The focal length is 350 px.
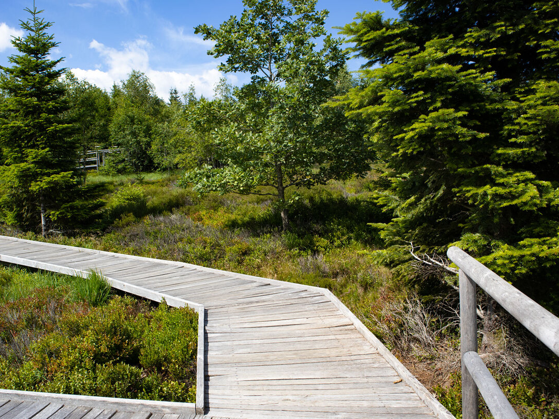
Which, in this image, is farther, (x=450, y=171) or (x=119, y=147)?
(x=119, y=147)

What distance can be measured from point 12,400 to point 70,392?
21.0 inches

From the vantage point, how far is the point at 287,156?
9.45 metres

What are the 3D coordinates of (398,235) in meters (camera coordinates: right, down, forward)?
(2.09, 0.46, 6.38)

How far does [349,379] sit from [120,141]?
1122 inches

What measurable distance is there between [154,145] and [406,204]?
73.7 ft

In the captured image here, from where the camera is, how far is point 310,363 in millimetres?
3937

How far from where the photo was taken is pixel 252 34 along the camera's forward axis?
9.39 metres

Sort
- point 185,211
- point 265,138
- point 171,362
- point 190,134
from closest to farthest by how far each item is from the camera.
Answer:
point 171,362 < point 265,138 < point 185,211 < point 190,134

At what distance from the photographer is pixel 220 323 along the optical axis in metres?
4.99

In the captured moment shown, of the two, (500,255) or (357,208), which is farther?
(357,208)

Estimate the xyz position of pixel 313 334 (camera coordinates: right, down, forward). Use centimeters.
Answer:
(43, 163, 459)

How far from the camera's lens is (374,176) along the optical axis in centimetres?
1963

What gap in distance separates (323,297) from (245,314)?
54.8 inches

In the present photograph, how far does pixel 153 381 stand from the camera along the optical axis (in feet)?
12.7

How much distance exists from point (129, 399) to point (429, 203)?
5.02m

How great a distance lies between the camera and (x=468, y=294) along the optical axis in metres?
2.24

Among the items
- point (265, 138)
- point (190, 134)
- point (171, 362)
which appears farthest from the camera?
point (190, 134)

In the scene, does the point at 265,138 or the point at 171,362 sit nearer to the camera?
the point at 171,362

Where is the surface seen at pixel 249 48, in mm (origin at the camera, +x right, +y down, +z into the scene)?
(-820, -4320, 9307)

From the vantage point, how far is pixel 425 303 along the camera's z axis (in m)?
6.14

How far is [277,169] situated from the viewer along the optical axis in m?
9.93

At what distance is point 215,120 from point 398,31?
229 inches
